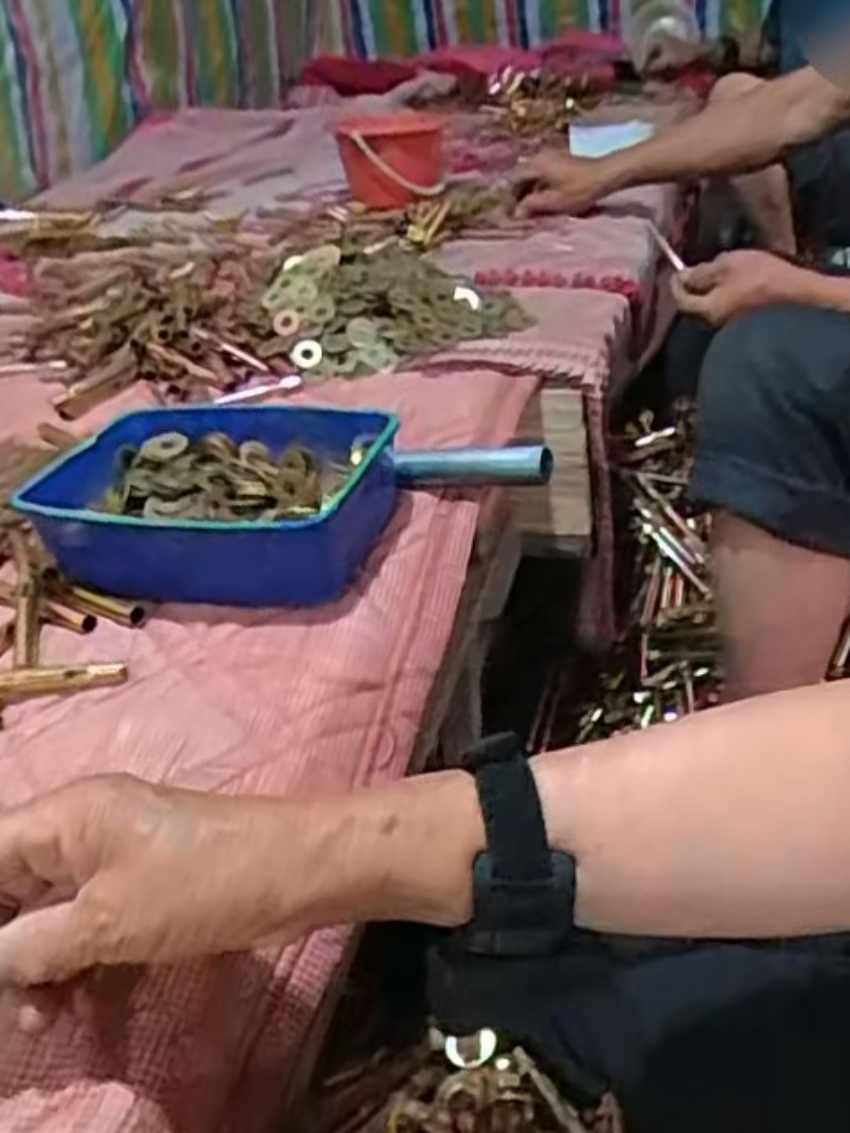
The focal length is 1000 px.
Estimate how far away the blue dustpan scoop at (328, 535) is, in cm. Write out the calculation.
Endpoints: (27, 481), (545, 481)
True size ≈ 31.4 cm
Apparent size = 545 − 27 = 518 px
Distance from the camera = focal length × true size ÷ apparent size = 1000 × 31.4 ÷ 518 = 60.6 cm
